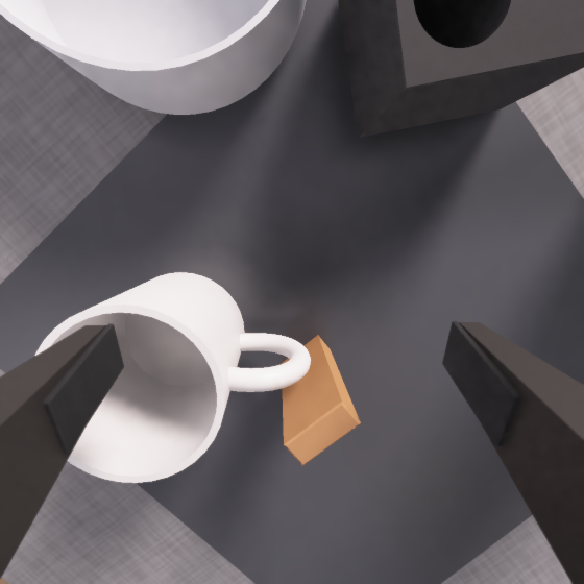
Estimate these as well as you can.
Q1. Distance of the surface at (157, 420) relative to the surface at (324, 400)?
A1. 9.1 centimetres

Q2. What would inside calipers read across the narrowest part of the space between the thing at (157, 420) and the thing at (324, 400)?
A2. 0.6 centimetres

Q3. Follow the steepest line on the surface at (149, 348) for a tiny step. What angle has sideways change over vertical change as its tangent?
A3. 90 deg

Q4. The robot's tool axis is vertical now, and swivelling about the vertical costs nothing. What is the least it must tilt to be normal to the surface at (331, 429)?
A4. 0 deg

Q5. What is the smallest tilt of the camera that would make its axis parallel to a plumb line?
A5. 11 deg

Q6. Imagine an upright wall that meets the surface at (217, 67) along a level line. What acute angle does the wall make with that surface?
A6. 0 deg

